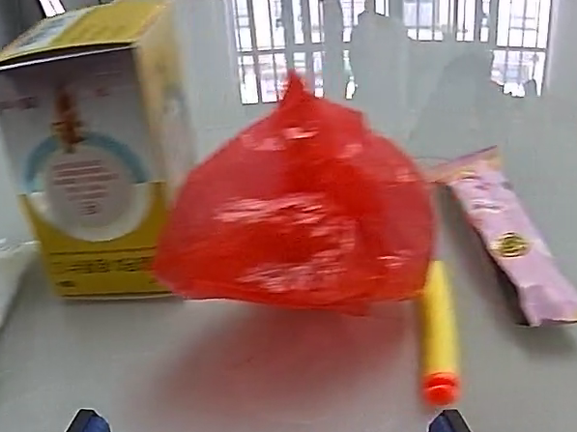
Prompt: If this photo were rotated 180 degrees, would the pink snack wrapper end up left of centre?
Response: yes

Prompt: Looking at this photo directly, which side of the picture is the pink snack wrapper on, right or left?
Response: right

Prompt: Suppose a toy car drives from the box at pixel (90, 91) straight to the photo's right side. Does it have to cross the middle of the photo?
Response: yes

